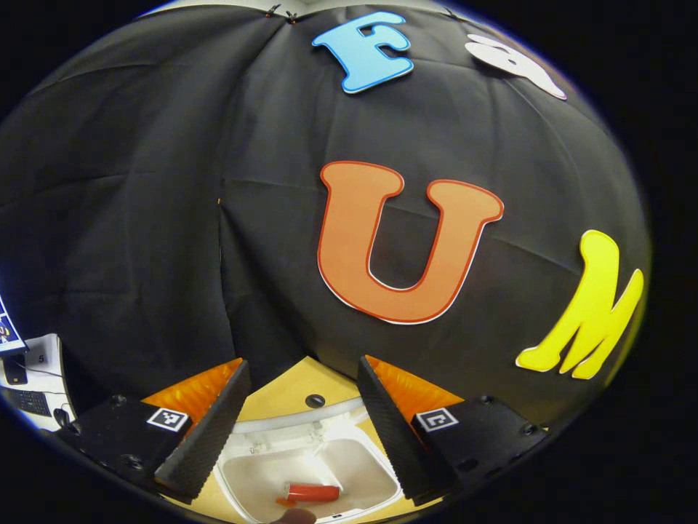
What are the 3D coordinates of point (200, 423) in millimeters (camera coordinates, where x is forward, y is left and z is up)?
(57, 56, -75)

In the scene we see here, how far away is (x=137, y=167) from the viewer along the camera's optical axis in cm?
32.0

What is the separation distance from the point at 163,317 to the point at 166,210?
33.6 centimetres

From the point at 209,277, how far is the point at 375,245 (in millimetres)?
449

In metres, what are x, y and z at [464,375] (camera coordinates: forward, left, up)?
(0.340, -0.222, -0.226)

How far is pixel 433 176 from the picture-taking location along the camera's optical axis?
325mm

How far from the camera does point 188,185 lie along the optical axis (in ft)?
1.404

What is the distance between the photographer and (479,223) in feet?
1.002

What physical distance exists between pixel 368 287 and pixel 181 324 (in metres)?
0.538

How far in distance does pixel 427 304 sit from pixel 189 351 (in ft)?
2.256

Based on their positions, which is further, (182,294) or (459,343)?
(182,294)

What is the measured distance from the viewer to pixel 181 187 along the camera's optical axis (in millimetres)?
415

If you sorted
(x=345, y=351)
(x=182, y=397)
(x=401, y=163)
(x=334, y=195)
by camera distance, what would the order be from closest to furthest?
(x=182, y=397), (x=401, y=163), (x=334, y=195), (x=345, y=351)

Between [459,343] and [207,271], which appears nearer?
[459,343]

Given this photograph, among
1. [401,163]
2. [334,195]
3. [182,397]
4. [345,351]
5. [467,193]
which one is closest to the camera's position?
[182,397]

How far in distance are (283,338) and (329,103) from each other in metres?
0.652

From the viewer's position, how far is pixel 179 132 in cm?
35.5

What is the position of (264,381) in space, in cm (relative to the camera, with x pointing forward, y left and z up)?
(63.5, 26.3, -45.1)

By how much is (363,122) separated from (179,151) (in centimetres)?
41.7

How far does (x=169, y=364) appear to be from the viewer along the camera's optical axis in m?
0.512

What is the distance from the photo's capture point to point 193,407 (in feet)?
0.218

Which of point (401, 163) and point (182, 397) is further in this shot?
point (401, 163)

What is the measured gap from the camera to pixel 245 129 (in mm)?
447
